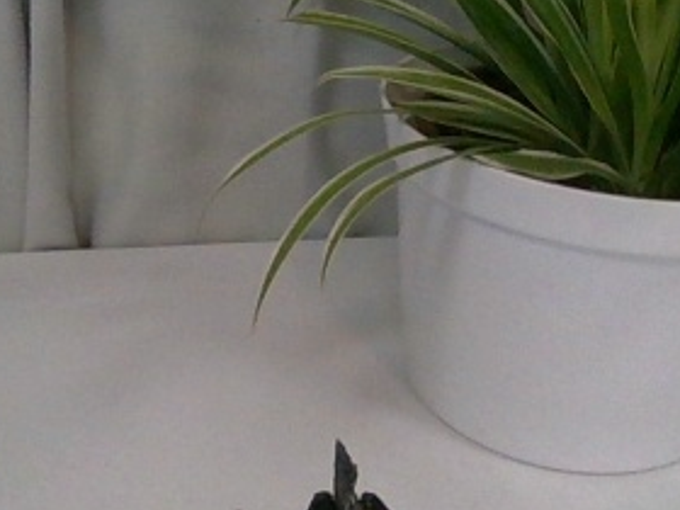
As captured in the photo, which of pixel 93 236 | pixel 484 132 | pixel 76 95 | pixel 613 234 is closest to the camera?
pixel 613 234

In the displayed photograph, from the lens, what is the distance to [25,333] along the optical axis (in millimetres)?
470

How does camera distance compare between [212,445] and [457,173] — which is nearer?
[457,173]

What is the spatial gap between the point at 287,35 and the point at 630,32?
0.21 m

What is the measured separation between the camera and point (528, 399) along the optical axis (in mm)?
391

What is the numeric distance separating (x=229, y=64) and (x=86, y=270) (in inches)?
5.42

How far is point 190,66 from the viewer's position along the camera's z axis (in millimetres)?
507

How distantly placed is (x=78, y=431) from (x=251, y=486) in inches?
3.22

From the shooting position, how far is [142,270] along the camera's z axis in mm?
531

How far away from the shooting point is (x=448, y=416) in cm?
42.4

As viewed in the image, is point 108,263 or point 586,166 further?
point 108,263

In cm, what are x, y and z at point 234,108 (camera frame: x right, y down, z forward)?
(-5.8, -7.9, 52.5)

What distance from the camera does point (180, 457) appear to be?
0.40 m

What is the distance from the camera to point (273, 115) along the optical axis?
0.53 m

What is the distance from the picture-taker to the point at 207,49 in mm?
503

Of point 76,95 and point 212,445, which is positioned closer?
point 212,445

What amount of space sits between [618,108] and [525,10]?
5.2 cm

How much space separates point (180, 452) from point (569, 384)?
0.16m

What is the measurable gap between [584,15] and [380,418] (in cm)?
18.5

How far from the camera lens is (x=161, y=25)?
49.1cm

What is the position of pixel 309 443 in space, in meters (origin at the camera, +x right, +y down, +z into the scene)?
(-0.013, 0.080, 0.411)

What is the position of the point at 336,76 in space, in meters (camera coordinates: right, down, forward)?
(-0.003, -0.091, 0.501)

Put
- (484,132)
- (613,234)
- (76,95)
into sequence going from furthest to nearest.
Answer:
1. (76,95)
2. (484,132)
3. (613,234)
